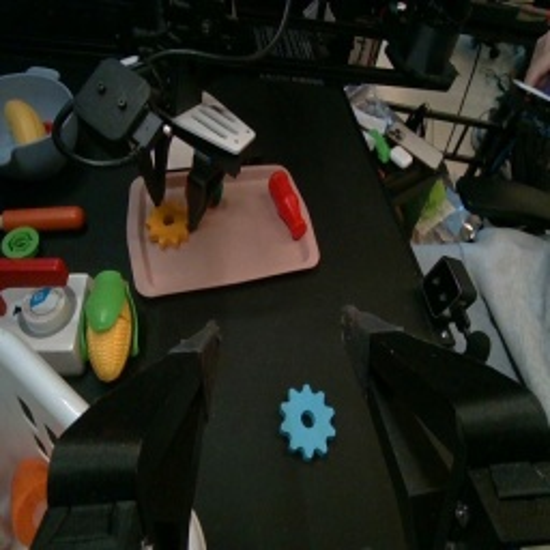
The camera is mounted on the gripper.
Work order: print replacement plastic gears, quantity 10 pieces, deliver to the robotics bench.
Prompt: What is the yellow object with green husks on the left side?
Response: A toy ear of corn

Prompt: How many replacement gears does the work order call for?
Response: 10 pieces

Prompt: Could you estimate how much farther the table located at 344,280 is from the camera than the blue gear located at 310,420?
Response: 0.10 m

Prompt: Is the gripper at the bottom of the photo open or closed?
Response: The gripper is open.

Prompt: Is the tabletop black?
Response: Yes, the tabletop is black.

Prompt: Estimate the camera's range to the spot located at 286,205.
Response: 0.45 m

